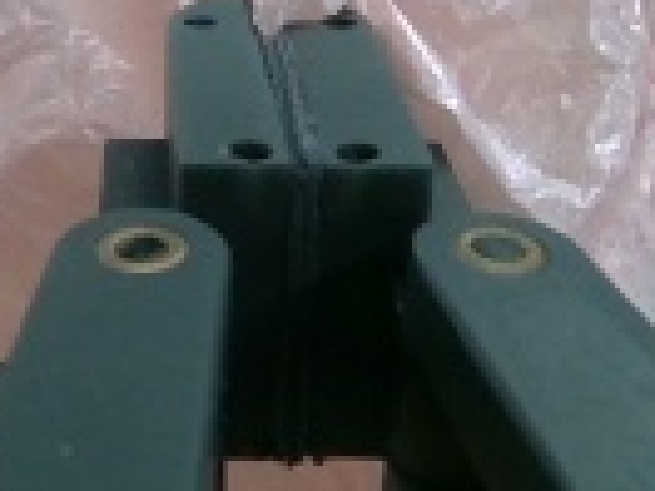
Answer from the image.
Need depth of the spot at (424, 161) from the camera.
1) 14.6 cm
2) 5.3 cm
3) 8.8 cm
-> 3
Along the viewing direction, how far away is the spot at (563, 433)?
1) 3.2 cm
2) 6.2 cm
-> 2
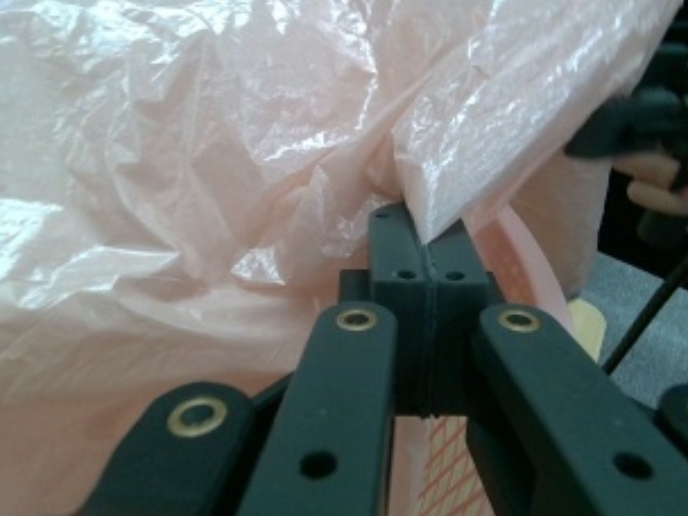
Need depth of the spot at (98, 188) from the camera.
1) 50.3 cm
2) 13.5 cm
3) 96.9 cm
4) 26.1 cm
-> 2
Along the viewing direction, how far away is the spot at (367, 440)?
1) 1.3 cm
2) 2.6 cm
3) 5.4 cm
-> 3
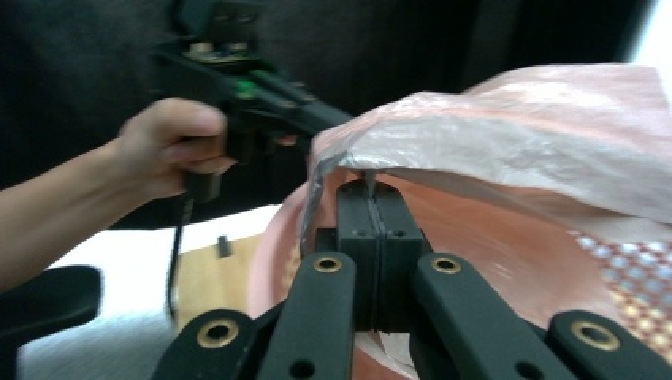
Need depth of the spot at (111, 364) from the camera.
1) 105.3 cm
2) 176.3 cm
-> 1
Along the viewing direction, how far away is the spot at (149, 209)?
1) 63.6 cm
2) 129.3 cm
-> 2
